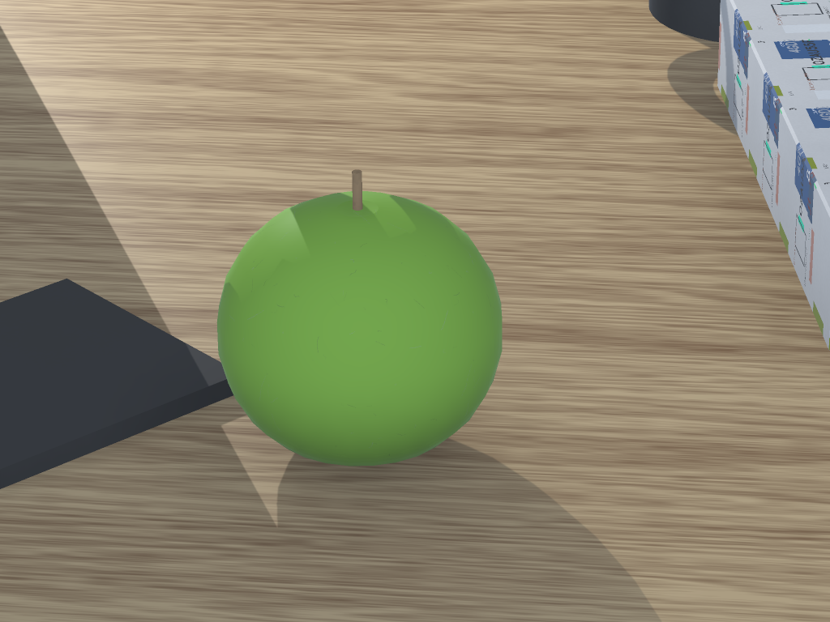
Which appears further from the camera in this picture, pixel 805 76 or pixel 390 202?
pixel 805 76

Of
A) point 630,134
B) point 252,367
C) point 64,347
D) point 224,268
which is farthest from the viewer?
point 630,134

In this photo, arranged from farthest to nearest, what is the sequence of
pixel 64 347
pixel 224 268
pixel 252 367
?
pixel 224 268 → pixel 64 347 → pixel 252 367

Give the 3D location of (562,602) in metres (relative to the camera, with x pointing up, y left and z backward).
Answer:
(-0.070, -0.035, -0.749)

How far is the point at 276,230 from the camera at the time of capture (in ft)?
2.596

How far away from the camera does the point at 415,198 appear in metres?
0.961

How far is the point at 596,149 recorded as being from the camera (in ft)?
3.259

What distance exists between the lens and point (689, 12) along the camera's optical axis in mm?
1077

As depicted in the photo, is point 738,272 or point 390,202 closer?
point 390,202

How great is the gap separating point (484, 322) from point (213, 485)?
0.082 m

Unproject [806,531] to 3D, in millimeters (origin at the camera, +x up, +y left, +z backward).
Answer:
(-55, -97, -778)

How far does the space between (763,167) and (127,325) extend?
210mm

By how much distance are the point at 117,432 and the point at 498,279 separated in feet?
0.460

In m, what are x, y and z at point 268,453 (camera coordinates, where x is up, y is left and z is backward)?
(-0.037, 0.038, -0.817)

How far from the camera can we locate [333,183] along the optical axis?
38.26 inches

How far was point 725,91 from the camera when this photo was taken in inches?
40.21

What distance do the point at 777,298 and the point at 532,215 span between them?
0.090 meters

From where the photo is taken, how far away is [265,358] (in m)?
0.778

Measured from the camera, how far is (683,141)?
0.998 meters

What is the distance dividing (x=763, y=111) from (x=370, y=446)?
0.226 meters

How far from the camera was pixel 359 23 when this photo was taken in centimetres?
109.4

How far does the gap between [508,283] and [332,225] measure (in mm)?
132
